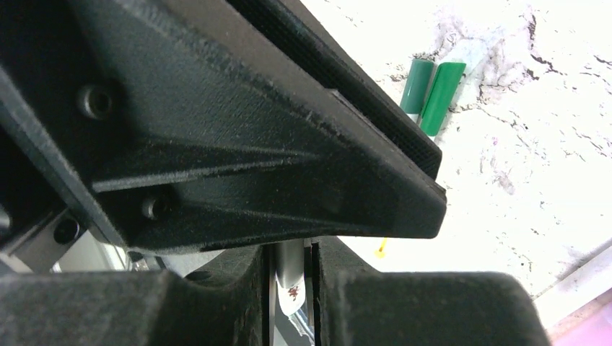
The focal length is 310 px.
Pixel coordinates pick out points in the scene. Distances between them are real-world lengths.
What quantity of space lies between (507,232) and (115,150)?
18.9cm

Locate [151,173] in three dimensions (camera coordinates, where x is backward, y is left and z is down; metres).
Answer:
(-0.063, 0.032, 0.000)

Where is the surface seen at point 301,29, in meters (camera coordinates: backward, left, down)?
(-0.068, 0.002, -0.032)

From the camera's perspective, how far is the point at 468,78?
16.7 centimetres

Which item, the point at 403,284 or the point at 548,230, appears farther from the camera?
the point at 548,230

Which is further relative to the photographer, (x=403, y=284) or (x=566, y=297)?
(x=566, y=297)

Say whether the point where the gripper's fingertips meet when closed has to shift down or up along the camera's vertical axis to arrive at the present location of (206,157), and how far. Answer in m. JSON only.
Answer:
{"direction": "up", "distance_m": 0.022}

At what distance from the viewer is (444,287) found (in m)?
0.033

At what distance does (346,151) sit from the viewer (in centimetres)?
6.2

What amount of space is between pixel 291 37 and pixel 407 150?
0.136ft

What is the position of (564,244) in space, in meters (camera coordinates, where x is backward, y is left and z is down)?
(-0.155, -0.128, 0.035)

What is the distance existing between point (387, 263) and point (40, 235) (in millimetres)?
213

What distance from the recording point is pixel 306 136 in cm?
6.0

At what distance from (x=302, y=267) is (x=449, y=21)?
157 mm

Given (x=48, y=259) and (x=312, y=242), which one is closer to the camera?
(x=48, y=259)

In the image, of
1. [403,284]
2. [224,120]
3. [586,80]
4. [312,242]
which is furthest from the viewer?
[586,80]

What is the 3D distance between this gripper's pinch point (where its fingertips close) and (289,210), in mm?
73

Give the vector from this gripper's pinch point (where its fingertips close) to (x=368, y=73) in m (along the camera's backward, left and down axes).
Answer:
(-0.057, -0.047, -0.085)

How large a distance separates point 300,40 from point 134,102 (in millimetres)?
37

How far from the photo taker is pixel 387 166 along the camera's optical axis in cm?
6.4

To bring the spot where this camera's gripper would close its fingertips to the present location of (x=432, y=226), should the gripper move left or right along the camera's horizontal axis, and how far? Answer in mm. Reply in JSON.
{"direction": "right", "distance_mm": 37}

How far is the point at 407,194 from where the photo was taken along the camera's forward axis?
2.71 inches

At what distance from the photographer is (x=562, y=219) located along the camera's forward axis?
0.502 feet

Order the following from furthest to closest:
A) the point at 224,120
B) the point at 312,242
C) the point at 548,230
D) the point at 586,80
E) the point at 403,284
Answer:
the point at 548,230
the point at 586,80
the point at 312,242
the point at 224,120
the point at 403,284

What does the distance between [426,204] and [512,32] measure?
12.9 centimetres

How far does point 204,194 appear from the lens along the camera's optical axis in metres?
0.080

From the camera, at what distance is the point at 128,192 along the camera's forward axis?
2.87 inches
